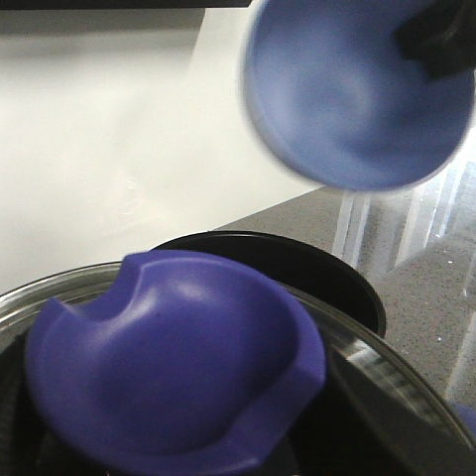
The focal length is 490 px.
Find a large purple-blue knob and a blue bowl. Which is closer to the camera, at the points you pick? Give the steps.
Large purple-blue knob: at (180, 374), depth ~ 10.6 cm
Blue bowl: at (353, 114), depth ~ 33.1 cm
Comparison: 10.6 < 33.1
Answer: large purple-blue knob
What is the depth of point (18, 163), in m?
0.460
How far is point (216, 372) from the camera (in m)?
0.106
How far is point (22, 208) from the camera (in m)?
0.481
